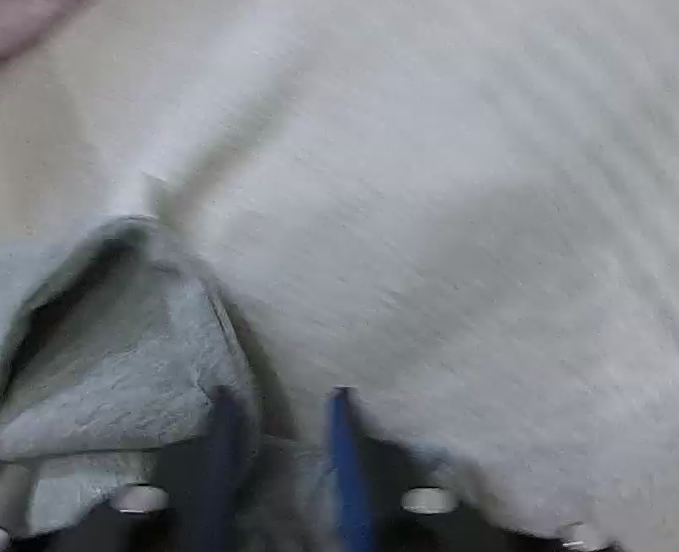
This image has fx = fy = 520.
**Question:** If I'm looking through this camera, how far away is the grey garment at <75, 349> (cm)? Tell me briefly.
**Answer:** I'd estimate 12.6 centimetres.

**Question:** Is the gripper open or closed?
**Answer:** The gripper is open, with a gap between its two fingers.

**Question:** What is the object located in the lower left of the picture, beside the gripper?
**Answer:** A folded piece of grey fabric

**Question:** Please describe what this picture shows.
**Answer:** The picture shows a slightly blurred view of a dark gripper with two fingers above a folded grey fabric item that lies on a pale, cloth-like surface, with part of something pinkish in the top left corner.

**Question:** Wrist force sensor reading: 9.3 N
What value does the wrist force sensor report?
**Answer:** The wrist force sensor reports 9.3 N.

